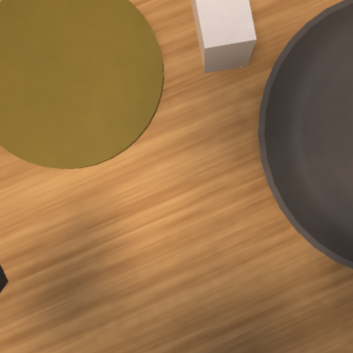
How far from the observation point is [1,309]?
7.38 inches

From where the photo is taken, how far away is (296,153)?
166mm

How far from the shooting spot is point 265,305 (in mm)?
175

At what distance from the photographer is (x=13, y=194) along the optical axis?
187 mm

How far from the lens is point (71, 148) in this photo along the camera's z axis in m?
0.18

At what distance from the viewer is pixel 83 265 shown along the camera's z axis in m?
0.18

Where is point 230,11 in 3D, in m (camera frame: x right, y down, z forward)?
(0.024, -0.074, 0.142)

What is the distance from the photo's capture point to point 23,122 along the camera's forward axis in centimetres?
18.2

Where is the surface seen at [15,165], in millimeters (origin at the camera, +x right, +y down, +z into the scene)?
(-86, -6, 187)

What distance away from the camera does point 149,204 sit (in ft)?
0.59

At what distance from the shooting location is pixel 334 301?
0.563 feet

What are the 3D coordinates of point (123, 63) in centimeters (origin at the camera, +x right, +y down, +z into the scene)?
(-2.8, -6.1, 17.8)
